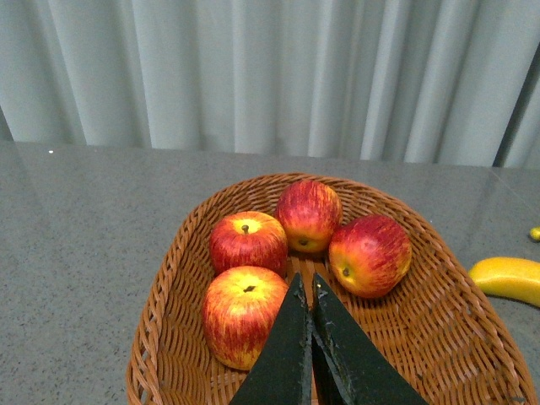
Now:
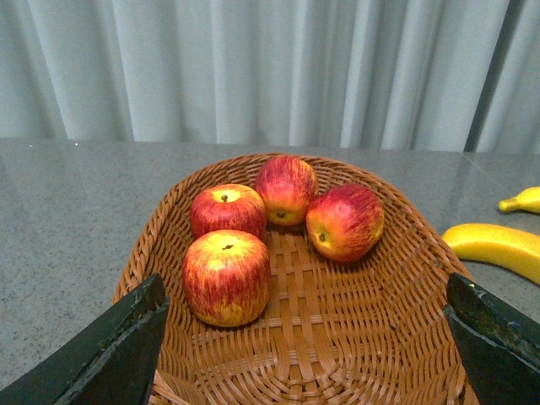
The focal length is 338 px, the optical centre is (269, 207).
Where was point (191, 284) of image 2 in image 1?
[212, 328]
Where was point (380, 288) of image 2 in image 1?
[406, 327]
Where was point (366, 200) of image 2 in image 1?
[394, 236]
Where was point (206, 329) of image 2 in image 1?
[225, 370]
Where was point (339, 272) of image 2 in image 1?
[362, 307]
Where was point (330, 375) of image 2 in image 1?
out of view
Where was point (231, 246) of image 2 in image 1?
[253, 288]
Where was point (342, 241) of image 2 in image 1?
[367, 280]
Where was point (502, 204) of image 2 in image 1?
[534, 232]
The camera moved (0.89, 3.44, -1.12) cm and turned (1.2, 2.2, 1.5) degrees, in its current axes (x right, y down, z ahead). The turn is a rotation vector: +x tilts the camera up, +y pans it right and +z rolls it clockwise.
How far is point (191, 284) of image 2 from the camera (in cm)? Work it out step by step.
Same point in image 1: (212, 328)
Lens distortion: small
With the camera's turn undone = (212, 328) rotated by (-1.2, -2.2, -1.5) degrees = (201, 339)
Parallax in y = 339 - 284 = 55 px
Pixels from centre = 339 - 207 = 132 px
Depth = (focal length * move down - pixels from centre * move ahead) / parallax = (338 * 3.44 - 132 * (-1.12)) / 55 = (1162.72 - (-147.84)) / 55 = 1310.56 / 55 = 23.8 cm
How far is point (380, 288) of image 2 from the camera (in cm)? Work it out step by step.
Same point in image 1: (406, 327)
Lens distortion: small
With the camera's turn undone = (406, 327) rotated by (-1.2, -2.2, -1.5) degrees = (395, 330)
Parallax in y = 330 - 288 = 42 px
Pixels from centre = 330 - 207 = 123 px
Depth = (focal length * move down - pixels from centre * move ahead) / parallax = (338 * 3.44 - 123 * (-1.12)) / 42 = (1162.72 - (-137.76)) / 42 = 1300.48 / 42 = 31.0 cm
